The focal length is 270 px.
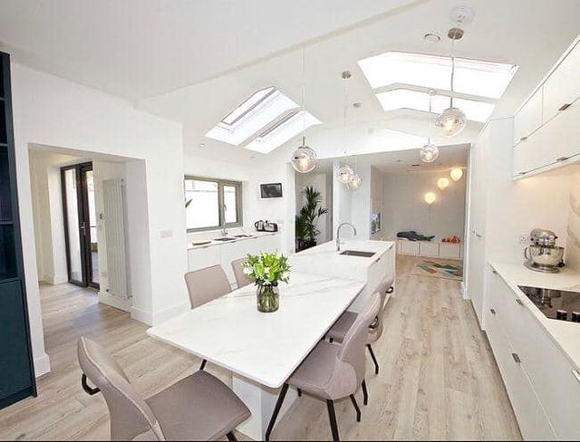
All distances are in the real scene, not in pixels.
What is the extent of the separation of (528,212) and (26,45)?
4.41 m

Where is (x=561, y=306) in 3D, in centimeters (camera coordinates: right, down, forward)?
(163, 51, 164)

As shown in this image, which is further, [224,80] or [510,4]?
[224,80]

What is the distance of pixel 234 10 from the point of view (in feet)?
5.06

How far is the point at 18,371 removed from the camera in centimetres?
195

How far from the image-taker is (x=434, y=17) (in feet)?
6.33

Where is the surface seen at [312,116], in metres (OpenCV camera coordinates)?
(0.39, -1.82, 4.73)

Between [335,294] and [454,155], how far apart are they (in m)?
4.43

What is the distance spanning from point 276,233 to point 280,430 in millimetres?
5090

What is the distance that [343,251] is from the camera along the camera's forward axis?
3.43 m

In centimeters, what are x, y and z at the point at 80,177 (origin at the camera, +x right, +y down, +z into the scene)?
(-340, -71, 442)

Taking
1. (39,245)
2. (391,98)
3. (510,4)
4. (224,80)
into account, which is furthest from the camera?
(39,245)

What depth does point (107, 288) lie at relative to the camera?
384cm

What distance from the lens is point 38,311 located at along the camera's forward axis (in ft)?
7.48

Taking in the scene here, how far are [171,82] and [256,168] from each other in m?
3.44

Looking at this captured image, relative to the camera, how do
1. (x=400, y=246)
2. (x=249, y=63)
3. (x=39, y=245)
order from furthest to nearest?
(x=400, y=246), (x=39, y=245), (x=249, y=63)

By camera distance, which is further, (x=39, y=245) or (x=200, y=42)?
(x=39, y=245)

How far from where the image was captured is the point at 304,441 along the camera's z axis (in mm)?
521

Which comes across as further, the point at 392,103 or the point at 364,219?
the point at 364,219

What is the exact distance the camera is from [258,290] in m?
1.82

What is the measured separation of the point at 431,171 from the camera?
7.52 meters

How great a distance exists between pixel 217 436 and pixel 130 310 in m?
2.97

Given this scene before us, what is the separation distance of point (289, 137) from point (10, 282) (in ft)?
14.9
